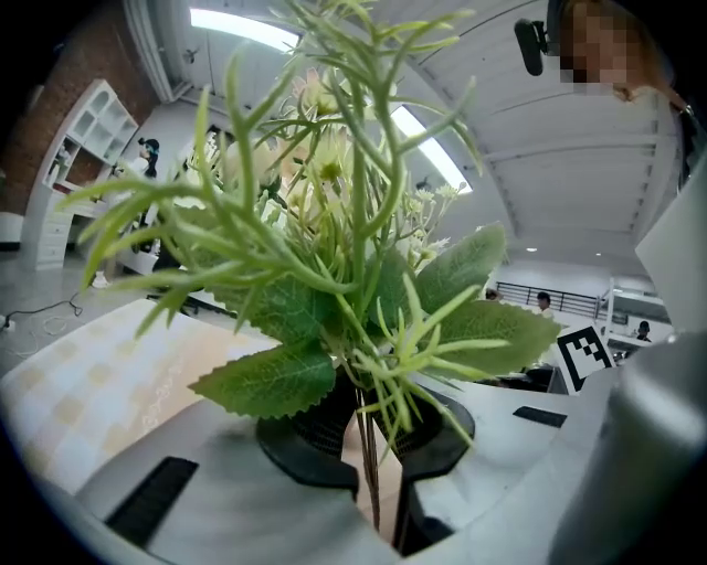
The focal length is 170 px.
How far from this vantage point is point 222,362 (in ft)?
0.797
